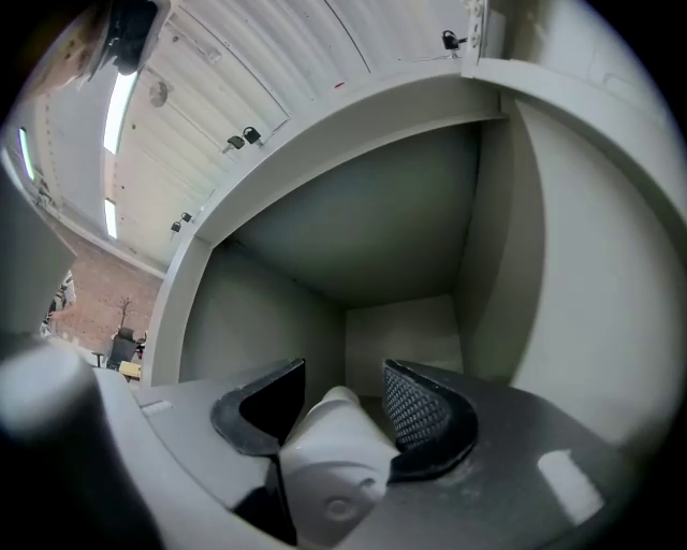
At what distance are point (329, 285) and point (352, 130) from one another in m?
0.248

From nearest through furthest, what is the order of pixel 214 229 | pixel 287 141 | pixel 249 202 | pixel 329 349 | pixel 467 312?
pixel 287 141 < pixel 249 202 < pixel 214 229 < pixel 467 312 < pixel 329 349

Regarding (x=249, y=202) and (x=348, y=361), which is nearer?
(x=249, y=202)

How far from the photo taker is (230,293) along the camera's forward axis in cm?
17.9

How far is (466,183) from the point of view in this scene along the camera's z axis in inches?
4.29

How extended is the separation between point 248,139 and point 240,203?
16.9cm

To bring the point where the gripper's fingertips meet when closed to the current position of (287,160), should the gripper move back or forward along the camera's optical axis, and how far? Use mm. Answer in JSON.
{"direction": "back", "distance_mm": 23}

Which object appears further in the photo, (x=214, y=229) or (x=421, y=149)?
(x=214, y=229)

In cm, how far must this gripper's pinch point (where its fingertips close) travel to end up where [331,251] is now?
13.0

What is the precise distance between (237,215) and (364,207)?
0.112 m

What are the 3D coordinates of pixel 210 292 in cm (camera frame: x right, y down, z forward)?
(-15.3, 1.9, 15.6)

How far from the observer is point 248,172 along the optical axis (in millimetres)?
90

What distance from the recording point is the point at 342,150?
7.7 cm

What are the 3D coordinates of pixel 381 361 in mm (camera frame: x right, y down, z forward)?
(89, 198, 348)

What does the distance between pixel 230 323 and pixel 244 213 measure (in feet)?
0.444

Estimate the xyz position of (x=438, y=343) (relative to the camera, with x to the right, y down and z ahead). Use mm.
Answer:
(206, 145, 309)

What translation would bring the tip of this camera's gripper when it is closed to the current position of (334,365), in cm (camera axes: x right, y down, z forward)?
(-1.4, 15.2, 23.8)

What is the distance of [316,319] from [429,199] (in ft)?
0.932

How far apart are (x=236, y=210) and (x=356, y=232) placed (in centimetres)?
11.9

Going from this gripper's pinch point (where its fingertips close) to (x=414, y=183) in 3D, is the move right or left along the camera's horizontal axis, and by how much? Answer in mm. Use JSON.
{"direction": "right", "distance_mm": 66}

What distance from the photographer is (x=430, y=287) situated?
0.988 feet

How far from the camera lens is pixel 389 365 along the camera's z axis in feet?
0.281

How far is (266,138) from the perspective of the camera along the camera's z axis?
18.8cm

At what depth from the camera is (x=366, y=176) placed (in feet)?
0.377

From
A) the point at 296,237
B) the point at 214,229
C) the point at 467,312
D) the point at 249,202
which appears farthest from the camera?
the point at 467,312

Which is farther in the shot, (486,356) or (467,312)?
(467,312)

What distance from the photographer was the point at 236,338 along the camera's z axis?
6.82 inches
